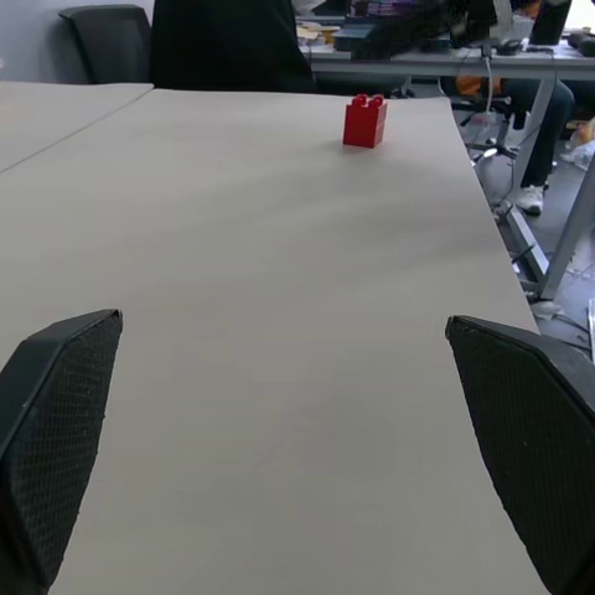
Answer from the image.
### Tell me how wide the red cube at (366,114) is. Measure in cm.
Around 3.7 centimeters.

